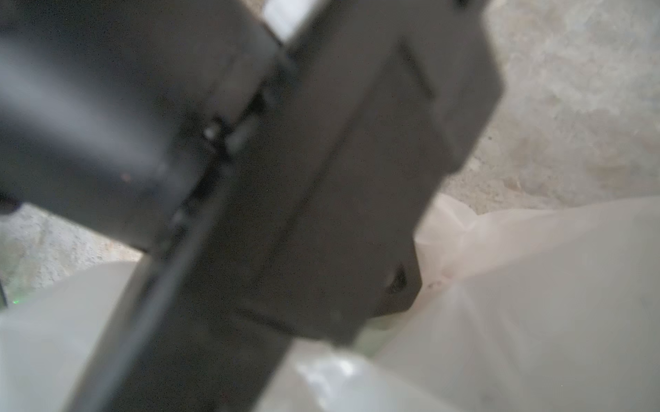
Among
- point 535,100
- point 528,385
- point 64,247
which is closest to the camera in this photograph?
point 528,385

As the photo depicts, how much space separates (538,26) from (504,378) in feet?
0.63

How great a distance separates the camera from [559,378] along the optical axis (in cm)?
11.8

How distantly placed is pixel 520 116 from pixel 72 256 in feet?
1.06

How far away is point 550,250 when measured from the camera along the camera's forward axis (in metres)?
0.13

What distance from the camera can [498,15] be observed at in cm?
15.6

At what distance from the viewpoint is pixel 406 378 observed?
0.12 meters

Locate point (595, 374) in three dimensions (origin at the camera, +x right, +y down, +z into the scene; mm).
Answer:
(131, 77, 116)

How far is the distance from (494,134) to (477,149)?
0.01m

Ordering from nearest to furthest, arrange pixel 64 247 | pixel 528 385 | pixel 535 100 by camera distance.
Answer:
pixel 528 385 → pixel 535 100 → pixel 64 247

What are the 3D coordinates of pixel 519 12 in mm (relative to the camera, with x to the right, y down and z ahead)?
(119, -113, 154)

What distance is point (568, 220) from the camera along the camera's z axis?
13.0 centimetres

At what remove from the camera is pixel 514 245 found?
0.13 m

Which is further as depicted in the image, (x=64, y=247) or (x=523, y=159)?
(x=64, y=247)

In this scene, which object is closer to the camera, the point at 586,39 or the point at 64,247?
the point at 586,39

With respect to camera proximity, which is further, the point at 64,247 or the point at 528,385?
the point at 64,247

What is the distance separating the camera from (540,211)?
133mm

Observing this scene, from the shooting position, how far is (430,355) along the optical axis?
0.13 metres

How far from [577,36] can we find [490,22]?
4.8cm

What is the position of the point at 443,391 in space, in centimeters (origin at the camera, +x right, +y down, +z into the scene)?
(3.2, 5.0, 6.7)

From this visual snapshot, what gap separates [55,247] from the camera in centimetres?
17.5

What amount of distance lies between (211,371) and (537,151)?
18.1cm
